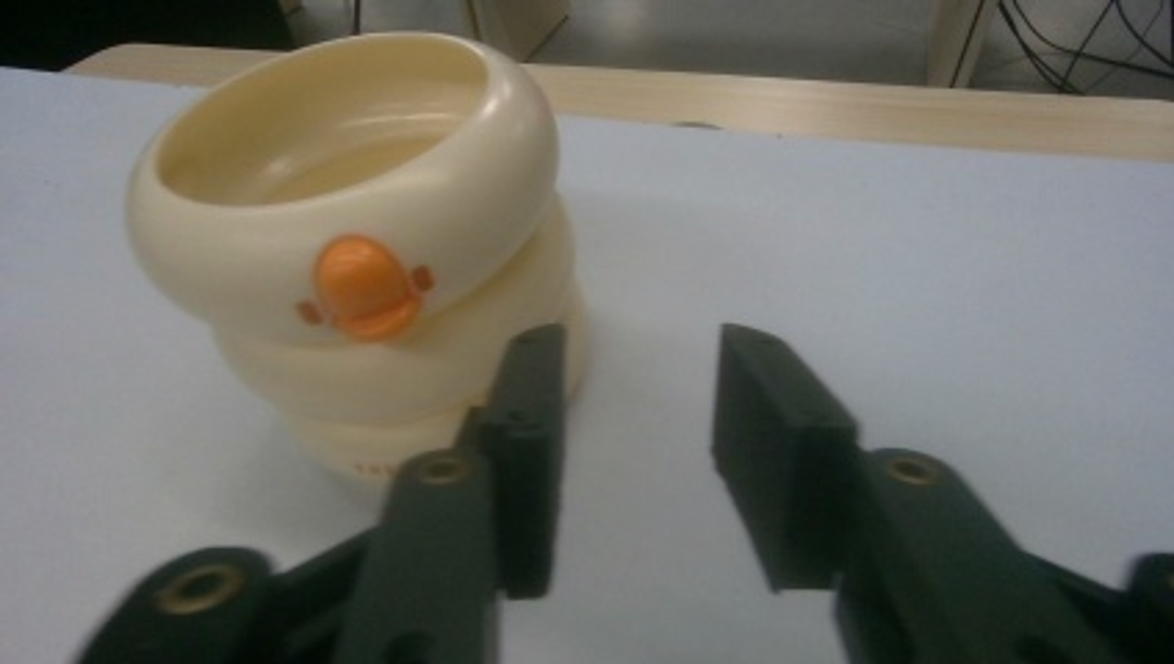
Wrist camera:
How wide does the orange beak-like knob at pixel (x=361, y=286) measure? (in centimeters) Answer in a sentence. A gripper closing on the orange beak-like knob at pixel (x=361, y=286) needs an opening of about 1.8 centimeters.
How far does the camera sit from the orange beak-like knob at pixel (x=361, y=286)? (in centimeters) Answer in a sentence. Seen from the camera, the orange beak-like knob at pixel (x=361, y=286) lies at a depth of 11.7 centimeters.
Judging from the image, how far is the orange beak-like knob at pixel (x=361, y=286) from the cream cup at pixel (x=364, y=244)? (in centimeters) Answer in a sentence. Going straight from the orange beak-like knob at pixel (x=361, y=286) to the cream cup at pixel (x=364, y=244) covers 0.8 centimeters.
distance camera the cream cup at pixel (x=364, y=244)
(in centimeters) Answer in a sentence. The z-distance from the camera to the cream cup at pixel (x=364, y=244) is 11.5 centimeters.
